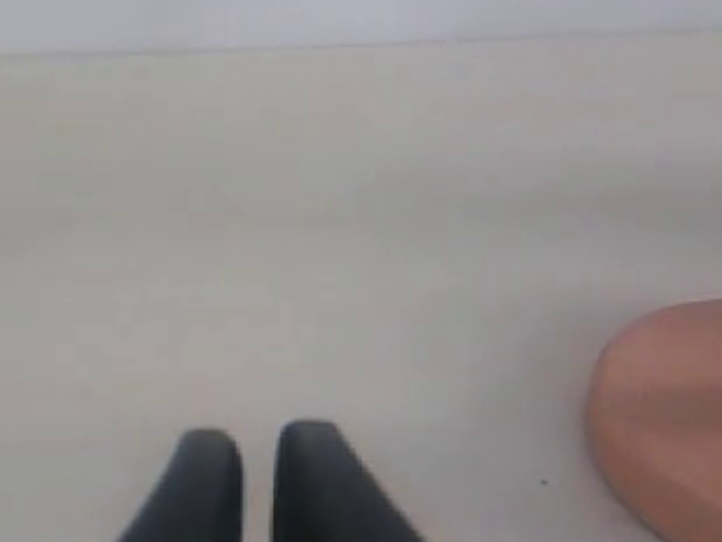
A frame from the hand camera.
### what is distance of point (410,447) to the camera
Options: 38.4 cm | 77.3 cm
38.4 cm

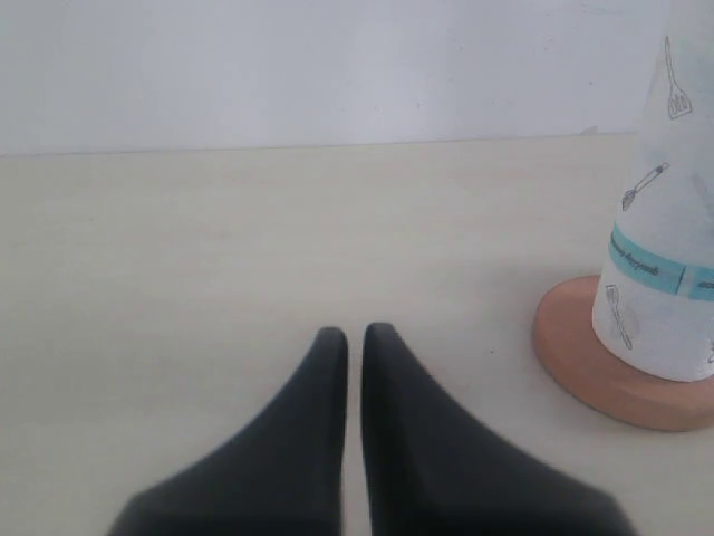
### what is distance of point (432,76) to the camera
Options: 41.0 cm | 63.1 cm
63.1 cm

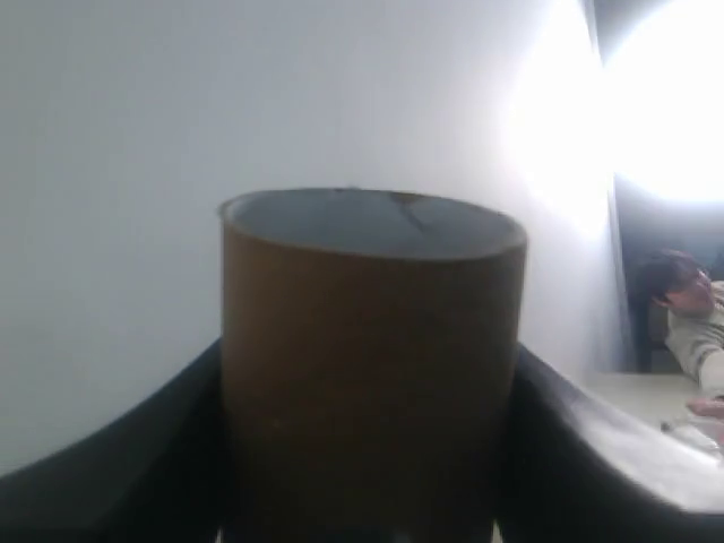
### what is distance of point (139,39) to the camera
Options: 98.7 cm | 51.3 cm | 26.6 cm | 13.8 cm
51.3 cm

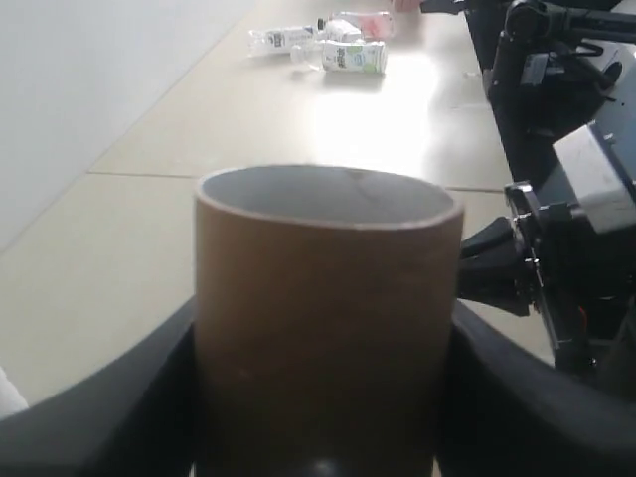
### what is distance of point (37,334) to the camera
Options: 96.3 cm | 54.1 cm
54.1 cm

